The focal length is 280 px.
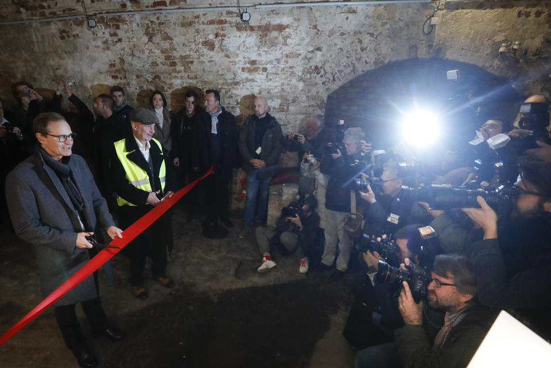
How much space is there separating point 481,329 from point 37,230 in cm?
295

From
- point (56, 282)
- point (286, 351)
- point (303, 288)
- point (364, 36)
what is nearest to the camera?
point (56, 282)

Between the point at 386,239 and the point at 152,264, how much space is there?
270cm

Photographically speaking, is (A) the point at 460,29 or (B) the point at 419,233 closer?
(B) the point at 419,233

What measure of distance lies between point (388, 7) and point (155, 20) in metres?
3.54

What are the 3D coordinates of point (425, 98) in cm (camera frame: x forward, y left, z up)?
(457, -247, 142)

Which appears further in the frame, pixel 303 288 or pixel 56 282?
pixel 303 288

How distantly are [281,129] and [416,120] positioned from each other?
2.20m

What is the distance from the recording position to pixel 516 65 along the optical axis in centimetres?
380

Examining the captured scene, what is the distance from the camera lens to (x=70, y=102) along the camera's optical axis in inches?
194

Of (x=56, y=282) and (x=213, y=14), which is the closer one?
(x=56, y=282)

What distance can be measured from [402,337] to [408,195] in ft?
3.62

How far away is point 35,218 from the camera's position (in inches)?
80.5

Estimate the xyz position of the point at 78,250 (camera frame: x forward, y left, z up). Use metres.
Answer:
(2.24, 1.59, -0.54)

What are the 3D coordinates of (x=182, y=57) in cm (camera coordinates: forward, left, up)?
(455, 152, 207)

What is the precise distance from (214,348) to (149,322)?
792 mm

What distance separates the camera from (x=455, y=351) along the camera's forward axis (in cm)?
154

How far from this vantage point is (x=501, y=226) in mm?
2014

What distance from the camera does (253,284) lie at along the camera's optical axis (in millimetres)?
3471

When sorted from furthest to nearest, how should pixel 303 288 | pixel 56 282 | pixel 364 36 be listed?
1. pixel 364 36
2. pixel 303 288
3. pixel 56 282

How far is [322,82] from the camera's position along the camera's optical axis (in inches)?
173

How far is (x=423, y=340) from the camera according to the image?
1.75 metres

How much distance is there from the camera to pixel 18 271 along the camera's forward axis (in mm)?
3607
